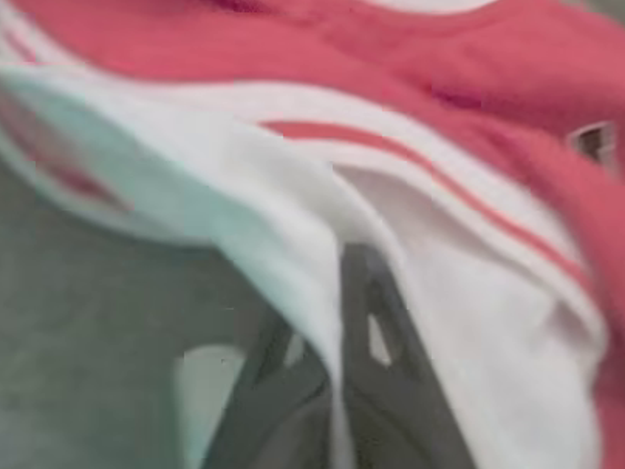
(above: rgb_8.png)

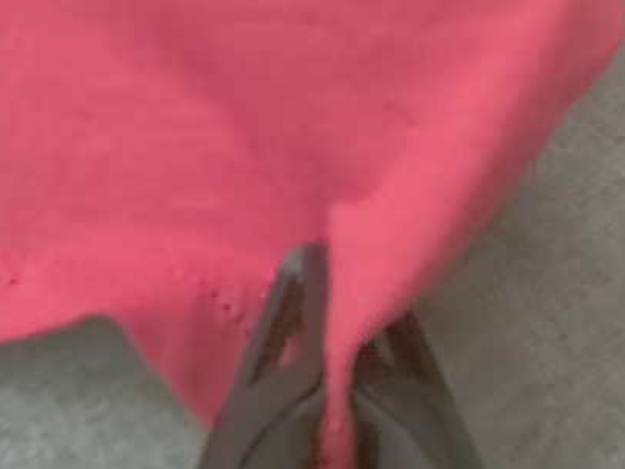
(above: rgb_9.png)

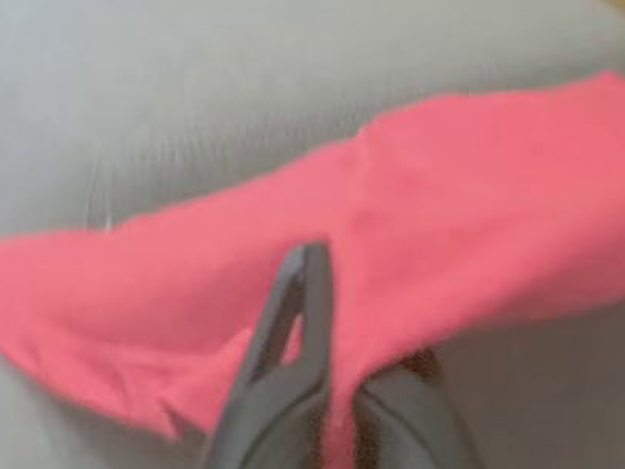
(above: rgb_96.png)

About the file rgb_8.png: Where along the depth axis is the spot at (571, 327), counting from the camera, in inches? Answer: Approximately 5.5in.
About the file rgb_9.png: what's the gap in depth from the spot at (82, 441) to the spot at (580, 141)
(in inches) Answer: The spot at (580, 141) sits 1.1in further back.
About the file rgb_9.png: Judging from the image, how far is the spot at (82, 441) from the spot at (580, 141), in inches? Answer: Roughly 3.4in in a straight line.
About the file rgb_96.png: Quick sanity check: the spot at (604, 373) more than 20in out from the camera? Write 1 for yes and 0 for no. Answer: 0
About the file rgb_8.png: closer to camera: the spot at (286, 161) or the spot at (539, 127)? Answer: The spot at (286, 161) is nearer.
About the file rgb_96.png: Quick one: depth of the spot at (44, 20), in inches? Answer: Estimated at 23.4in.
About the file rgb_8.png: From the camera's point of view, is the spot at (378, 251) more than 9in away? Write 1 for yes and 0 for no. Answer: 0
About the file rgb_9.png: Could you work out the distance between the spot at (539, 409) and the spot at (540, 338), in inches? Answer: The distance is about 0.4in.
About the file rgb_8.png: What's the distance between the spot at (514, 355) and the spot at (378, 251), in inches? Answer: Straight line: 1.5in.
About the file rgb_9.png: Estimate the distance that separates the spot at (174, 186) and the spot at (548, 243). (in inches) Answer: Close to 2.2in.
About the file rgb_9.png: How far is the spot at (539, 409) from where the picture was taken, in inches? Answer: Its depth is about 3.8in.
